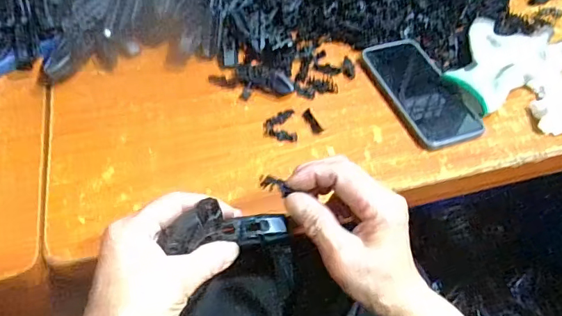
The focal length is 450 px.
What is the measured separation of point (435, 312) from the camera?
1.041 ft

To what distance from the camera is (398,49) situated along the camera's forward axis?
565 mm

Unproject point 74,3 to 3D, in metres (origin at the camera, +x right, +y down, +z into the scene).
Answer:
(-0.243, -0.182, 0.539)

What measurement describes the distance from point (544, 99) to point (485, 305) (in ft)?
1.288

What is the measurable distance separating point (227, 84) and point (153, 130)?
0.333 feet

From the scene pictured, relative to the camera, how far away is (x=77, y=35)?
530 mm

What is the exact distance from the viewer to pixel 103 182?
1.425 ft

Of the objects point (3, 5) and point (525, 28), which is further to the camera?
point (525, 28)

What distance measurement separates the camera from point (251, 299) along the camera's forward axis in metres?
0.477

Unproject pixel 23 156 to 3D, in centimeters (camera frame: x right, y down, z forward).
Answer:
(-25.6, -0.1, 45.4)

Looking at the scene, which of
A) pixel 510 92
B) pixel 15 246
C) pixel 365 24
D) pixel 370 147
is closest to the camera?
pixel 15 246

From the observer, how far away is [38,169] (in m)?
0.445

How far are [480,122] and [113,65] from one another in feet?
1.402

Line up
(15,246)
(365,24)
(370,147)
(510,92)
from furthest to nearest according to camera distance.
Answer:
(365,24), (510,92), (370,147), (15,246)

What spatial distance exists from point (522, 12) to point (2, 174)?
69.4 cm

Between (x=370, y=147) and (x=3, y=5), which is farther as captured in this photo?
(x=3, y=5)

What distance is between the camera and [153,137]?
47.4 cm

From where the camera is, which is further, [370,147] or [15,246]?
[370,147]

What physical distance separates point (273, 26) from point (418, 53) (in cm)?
18.7

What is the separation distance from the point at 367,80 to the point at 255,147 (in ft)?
0.553

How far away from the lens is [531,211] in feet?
2.586

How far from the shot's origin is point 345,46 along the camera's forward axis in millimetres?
568

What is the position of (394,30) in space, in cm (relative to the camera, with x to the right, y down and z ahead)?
(14.8, -16.6, 57.9)
